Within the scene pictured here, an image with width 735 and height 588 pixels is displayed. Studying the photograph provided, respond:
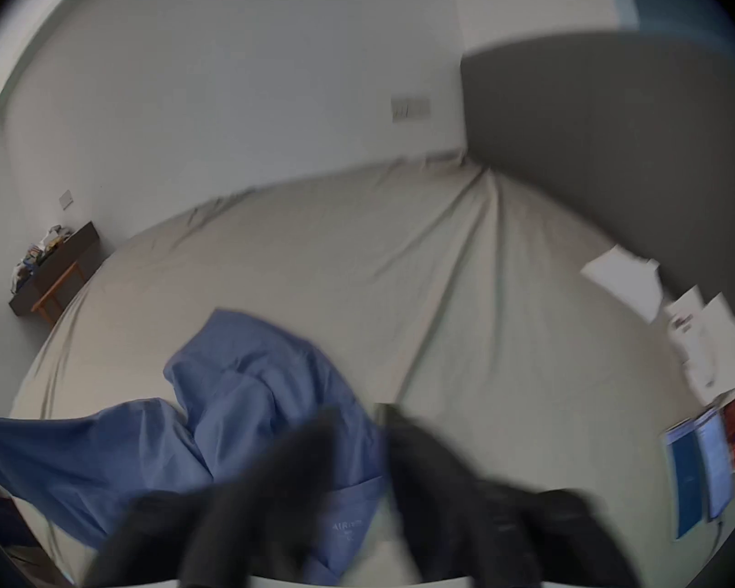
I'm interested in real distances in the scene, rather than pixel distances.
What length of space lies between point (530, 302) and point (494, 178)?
0.613m

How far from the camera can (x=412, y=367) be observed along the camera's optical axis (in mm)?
290

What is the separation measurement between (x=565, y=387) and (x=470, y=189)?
0.620 meters

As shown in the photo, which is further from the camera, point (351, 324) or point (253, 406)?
point (351, 324)

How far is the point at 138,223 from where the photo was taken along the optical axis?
3.537ft

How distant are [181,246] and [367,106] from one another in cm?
92.5

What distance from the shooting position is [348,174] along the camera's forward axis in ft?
3.220

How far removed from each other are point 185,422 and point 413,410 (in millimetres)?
294

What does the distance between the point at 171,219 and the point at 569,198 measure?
163.1 centimetres

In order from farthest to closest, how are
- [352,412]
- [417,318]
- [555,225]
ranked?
[555,225] → [417,318] → [352,412]

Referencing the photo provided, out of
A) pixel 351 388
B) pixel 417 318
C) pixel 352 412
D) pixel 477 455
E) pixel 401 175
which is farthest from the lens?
pixel 401 175

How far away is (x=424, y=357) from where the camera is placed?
298 millimetres

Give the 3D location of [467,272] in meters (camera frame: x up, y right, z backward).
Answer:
(0.034, 0.163, -0.402)

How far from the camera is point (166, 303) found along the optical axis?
485 mm

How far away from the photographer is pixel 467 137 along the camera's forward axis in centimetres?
97.3

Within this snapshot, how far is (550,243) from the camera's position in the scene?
1.423 ft

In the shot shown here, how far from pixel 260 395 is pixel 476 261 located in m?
0.383

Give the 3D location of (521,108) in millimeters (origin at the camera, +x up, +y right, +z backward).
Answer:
(545, 459, -548)

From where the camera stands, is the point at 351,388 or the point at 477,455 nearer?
the point at 477,455

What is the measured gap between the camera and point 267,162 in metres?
1.027

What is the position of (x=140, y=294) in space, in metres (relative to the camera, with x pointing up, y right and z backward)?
(-0.002, -0.633, -0.543)

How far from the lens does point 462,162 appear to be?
3.100 feet

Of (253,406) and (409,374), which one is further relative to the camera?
(409,374)
